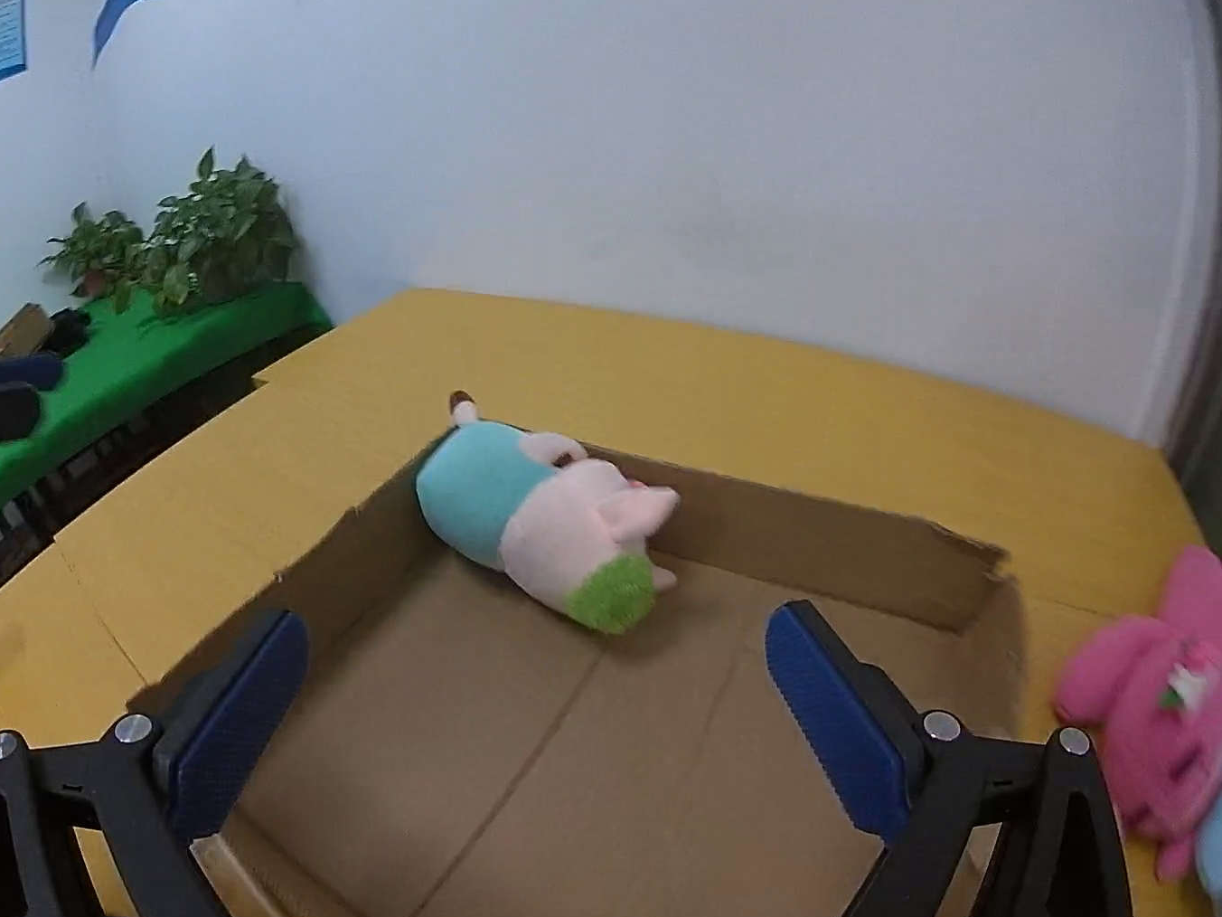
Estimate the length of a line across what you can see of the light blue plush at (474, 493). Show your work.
Physical size ~ 9.5 cm
Endpoints: (447, 542), (512, 427)
Size in the image = sqrt((512 - 447)**2 + (542 - 427)**2) = 132 px
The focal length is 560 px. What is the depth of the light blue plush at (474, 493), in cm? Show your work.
Depth = focal length * physical size / size in the image = 560 * 9.5 / 132 = 40.3 cm
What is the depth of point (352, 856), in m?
0.235
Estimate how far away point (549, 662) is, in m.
0.344
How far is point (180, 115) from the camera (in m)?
1.137
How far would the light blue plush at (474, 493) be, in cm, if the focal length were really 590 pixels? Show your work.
Depth = focal length * physical size / size in the image = 590 * 9.5 / 132 = 42.5 cm
